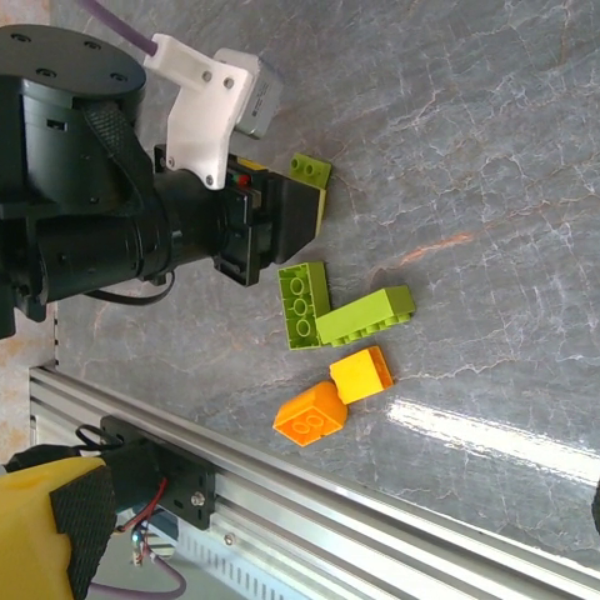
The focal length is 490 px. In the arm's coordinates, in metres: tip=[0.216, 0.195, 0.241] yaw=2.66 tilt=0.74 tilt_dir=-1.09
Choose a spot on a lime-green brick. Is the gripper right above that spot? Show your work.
Lime-green brick: pixel (389, 306)
Spot straight below the gripper: (593, 337)
Error right in the image ≈ -0.115 m
Error up in the image ≈ 0.014 m
Image right, in the arm's axes = (cos(yaw), sin(yaw)) = (cos(2.66), sin(2.66)) = (-0.886, 0.463)
Image up, in the arm's axes = (-sin(yaw), cos(yaw)) = (-0.463, -0.886)
Move = error right × image right + error up × image up = -0.115 × (-0.886, 0.463) + 0.014 × (-0.463, -0.886) = (0.095, -0.066) m
Target = tip + move = (0.216, 0.195) + (0.095, -0.066) = (0.311, 0.129) m
Length of the move = √(0.095² + (-0.066)²) = 0.116 m
Lined up (within 0.02 m)? 0.116 ≥ 0.02, so no
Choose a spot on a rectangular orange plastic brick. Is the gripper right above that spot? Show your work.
Rectangular orange plastic brick: pixel (314, 415)
Spot straight below the gripper: (593, 337)
Error right in the image ≈ -0.182 m
Error up in the image ≈ -0.069 m
Image right, in the arm's axes = (cos(yaw), sin(yaw)) = (cos(2.66), sin(2.66)) = (-0.886, 0.463)
Image up, in the arm's axes = (-sin(yaw), cos(yaw)) = (-0.463, -0.886)
Move = error right × image right + error up × image up = -0.182 × (-0.886, 0.463) + (-0.069) × (-0.463, -0.886) = (0.193, -0.023) m
Target = tip + move = (0.216, 0.195) + (0.193, -0.023) = (0.409, 0.172) m
Length of the move = √(0.193² + (-0.023)²) = 0.194 m
Lined up (within 0.02 m)? 0.194 ≥ 0.02, so no
